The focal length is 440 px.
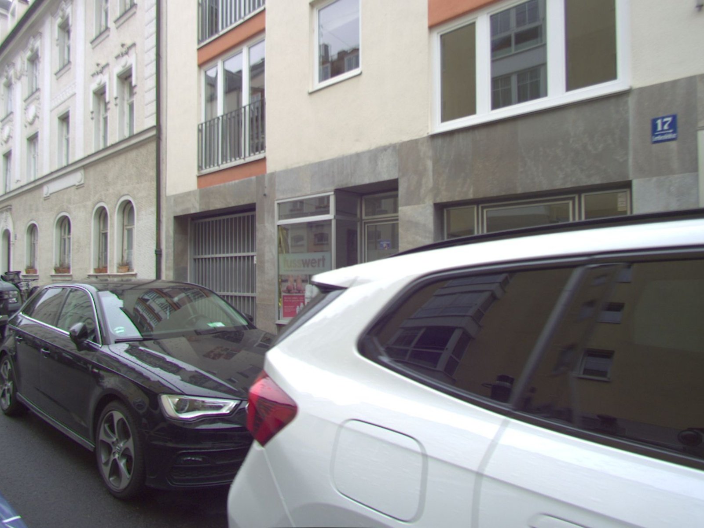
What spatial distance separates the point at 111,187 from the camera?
11.9m

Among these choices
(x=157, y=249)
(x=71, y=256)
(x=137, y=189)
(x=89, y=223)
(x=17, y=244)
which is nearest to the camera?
(x=157, y=249)

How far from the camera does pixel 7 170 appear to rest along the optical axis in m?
19.2

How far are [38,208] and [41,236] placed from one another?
42.3 inches

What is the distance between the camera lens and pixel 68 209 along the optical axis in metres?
13.9

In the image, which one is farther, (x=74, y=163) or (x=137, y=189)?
(x=74, y=163)

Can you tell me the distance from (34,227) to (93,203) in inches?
251

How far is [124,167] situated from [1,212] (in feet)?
39.9

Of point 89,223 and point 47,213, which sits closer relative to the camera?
point 89,223

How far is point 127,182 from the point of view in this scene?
1133cm

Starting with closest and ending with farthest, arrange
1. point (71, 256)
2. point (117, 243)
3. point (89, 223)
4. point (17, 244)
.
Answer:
1. point (117, 243)
2. point (89, 223)
3. point (71, 256)
4. point (17, 244)

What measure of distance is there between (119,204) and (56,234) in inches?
202

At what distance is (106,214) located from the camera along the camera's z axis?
1215cm

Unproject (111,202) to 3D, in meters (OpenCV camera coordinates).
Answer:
(-6.75, -1.67, 11.89)

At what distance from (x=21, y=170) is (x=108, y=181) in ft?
28.6

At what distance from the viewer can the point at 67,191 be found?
14075mm

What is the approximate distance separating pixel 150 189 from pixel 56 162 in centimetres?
702

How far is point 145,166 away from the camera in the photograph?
10.7m

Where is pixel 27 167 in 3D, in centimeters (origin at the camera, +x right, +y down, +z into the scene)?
(-1316, -380, 1697)

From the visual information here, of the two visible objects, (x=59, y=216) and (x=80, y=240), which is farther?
(x=59, y=216)

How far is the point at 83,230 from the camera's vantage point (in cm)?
1317

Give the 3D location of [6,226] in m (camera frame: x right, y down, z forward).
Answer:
(-15.32, -1.59, 18.48)

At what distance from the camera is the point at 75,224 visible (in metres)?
13.6
